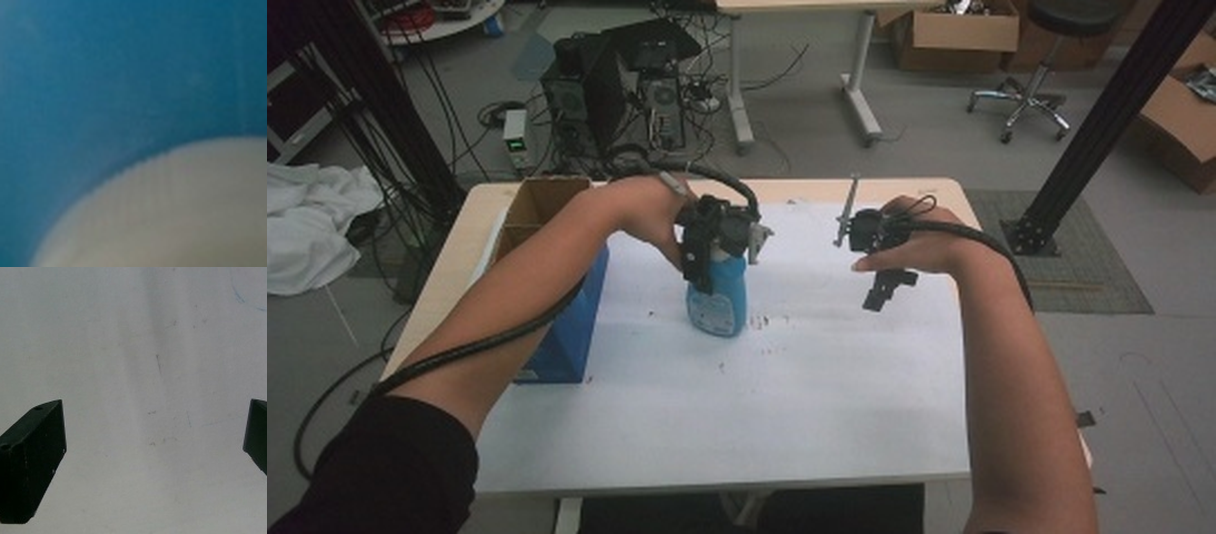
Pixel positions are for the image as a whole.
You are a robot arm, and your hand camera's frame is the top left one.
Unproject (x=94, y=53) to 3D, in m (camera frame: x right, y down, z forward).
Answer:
(-0.006, -0.013, 0.087)

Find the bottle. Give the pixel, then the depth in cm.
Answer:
(219, 55), 8.5 cm

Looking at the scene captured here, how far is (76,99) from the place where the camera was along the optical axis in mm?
87

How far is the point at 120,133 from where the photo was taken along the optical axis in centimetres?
8.5

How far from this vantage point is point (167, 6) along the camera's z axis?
0.087m

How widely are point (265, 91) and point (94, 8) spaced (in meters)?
0.029

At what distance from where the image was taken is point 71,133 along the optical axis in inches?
3.41

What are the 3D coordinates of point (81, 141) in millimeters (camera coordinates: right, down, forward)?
(-8, 1, 86)

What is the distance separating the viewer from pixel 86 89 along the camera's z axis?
0.087m

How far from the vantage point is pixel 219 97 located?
3.31 inches

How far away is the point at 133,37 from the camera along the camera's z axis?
86 millimetres

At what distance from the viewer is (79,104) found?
87 millimetres
